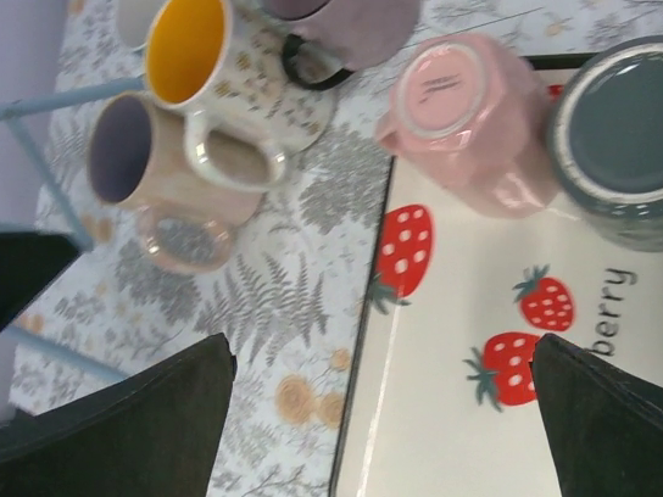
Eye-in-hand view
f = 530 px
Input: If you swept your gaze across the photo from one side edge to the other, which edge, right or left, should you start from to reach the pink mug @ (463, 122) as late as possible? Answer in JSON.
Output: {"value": "left"}
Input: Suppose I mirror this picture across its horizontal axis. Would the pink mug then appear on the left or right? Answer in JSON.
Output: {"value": "right"}
